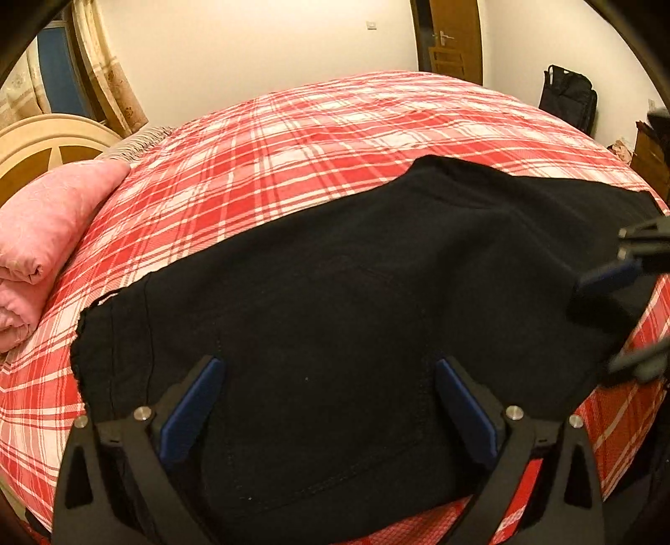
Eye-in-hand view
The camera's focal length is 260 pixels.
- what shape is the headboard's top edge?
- The top edge of the headboard is a curved arch.
- Which is closer: the point at 109,289, the point at 217,284?
- Between the point at 109,289 and the point at 217,284, the one closer to the camera is the point at 217,284.
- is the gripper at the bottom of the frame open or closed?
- It's open
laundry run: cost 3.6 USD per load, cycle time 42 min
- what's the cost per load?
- 3.6 USD
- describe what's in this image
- A black garment is spread out on a bed with a red and white plaid cover, with gripper fingers in the foreground, a pink bundle on the left, and a door and black bag in the background.
- Which sits in front relative to the camera, the bed at 293,138 or the point at 509,233?
- From the camera's viewpoint, the closer of the bed at 293,138 and the point at 509,233 is the point at 509,233.
